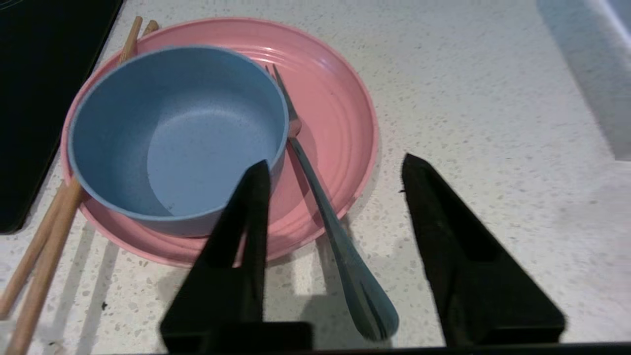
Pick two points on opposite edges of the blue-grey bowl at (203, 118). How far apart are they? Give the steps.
Real size ≈ 11.8 cm
Endpoints: (97, 200), (265, 72)
Apparent size = √((265 − 97)² + (200 − 72)²) = 211 px
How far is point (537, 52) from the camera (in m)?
0.33
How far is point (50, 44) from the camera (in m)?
0.27
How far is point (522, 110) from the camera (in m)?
0.29
